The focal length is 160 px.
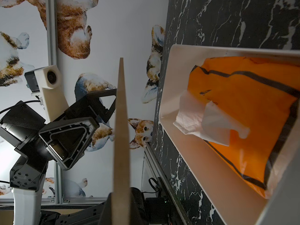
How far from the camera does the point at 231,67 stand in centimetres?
18.0

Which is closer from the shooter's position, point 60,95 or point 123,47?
point 60,95

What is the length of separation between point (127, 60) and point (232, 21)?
41.9 cm

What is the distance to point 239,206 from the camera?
0.154 meters

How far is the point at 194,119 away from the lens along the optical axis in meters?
0.204

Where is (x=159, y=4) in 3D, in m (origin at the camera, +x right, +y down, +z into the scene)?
(0.032, -0.387, 0.610)

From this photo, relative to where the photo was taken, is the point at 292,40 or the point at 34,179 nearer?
the point at 292,40

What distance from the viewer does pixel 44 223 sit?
0.063 m

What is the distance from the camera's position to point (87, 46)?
1.881ft

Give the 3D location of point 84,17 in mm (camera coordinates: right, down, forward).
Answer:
(-247, -334, 546)

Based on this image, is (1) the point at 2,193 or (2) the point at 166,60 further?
(1) the point at 2,193

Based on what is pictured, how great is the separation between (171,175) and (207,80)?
0.343 metres

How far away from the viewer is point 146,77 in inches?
26.34

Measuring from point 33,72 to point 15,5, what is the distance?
0.487 metres

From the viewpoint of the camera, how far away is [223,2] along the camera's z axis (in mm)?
305

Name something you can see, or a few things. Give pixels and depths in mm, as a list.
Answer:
- orange tissue pack [253, 114]: 141 mm

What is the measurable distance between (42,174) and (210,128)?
1.147 feet

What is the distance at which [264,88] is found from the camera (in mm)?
140
